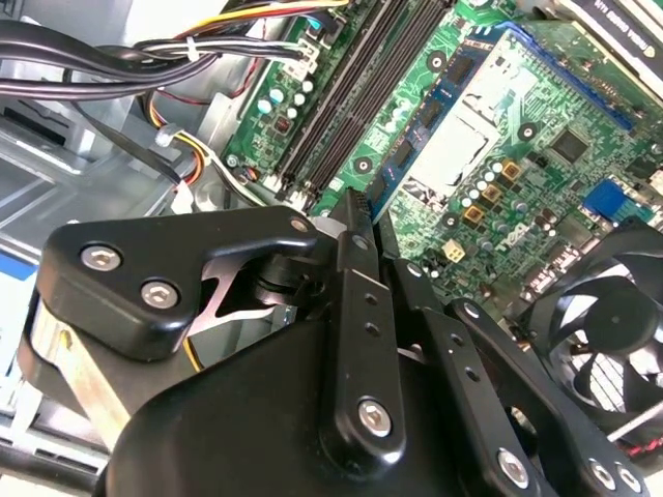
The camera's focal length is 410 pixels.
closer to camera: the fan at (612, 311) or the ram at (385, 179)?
the ram
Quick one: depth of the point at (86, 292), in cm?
about 6.8 cm
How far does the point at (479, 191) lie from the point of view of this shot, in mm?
about 275 mm
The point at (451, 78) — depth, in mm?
about 148 mm
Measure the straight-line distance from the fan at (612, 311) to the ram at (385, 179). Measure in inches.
about 5.9 in
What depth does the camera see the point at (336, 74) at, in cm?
about 23.3 cm
